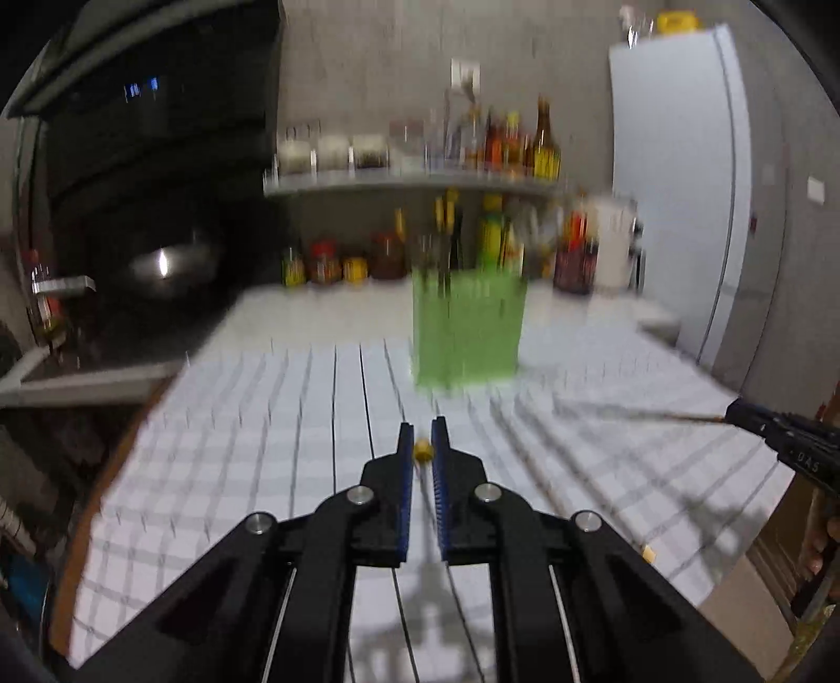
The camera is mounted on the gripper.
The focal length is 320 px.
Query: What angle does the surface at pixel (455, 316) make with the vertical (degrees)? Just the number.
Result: 2
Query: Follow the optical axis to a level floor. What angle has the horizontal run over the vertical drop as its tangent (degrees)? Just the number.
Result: 64
